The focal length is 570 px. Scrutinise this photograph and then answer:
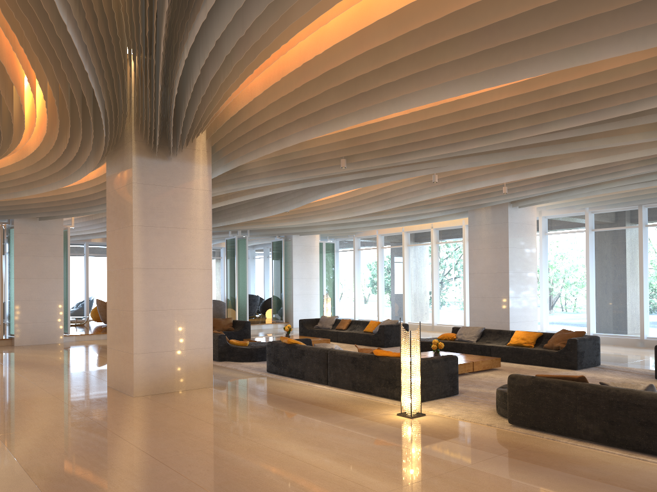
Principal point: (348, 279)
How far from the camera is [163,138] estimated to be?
28.2ft

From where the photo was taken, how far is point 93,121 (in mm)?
9045

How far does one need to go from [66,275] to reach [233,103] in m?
11.8

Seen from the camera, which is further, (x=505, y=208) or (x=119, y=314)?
(x=505, y=208)

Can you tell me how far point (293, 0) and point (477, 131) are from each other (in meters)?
4.01

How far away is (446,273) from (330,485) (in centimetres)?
1512

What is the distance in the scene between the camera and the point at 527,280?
14.6 m

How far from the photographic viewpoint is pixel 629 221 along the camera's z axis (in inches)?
569

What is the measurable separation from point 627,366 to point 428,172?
17.7ft

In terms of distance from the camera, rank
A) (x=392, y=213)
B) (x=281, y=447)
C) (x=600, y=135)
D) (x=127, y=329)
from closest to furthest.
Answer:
(x=281, y=447) → (x=600, y=135) → (x=127, y=329) → (x=392, y=213)

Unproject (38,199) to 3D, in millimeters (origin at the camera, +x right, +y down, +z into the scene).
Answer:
(-7779, -1996, 14306)

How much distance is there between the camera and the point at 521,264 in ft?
47.5

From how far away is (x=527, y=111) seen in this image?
7.00m

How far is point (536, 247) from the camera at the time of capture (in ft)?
48.9

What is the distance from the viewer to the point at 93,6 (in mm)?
4673

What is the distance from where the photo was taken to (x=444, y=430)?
244 inches

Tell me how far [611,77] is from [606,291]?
10.00 metres

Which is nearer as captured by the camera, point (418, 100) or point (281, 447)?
point (281, 447)

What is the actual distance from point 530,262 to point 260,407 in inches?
376

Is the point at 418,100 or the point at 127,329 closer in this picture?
the point at 418,100

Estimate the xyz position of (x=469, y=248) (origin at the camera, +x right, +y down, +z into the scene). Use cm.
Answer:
(322, -79, 1504)

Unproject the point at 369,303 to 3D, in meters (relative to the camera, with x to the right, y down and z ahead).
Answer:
(0.84, 0.98, 22.15)

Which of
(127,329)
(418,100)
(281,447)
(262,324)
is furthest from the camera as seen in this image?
(262,324)
